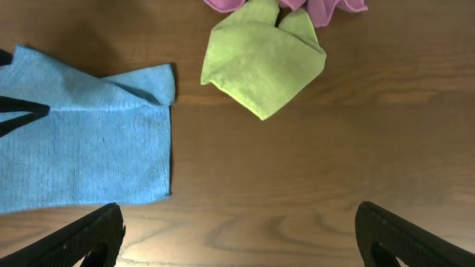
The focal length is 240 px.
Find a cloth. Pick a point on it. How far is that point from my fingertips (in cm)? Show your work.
Where the fingertips would meet: at (234, 220), depth ≈ 9.5 cm
Cloth: at (264, 58), depth ≈ 36.9 cm
Forward = object depth - fingertip depth = 36.9 - 9.5 = 27.4 cm
Right of the fingertips ≈ 4.5 cm
Down from the fingertips ≈ -14.8 cm
Straight-line distance = √(forward² + right² + down²) = √(27.4² + 4.5² + (-14.8)²) = 31.5 cm
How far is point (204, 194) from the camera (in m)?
0.378
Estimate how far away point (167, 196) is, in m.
0.370
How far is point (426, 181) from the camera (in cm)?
40.6
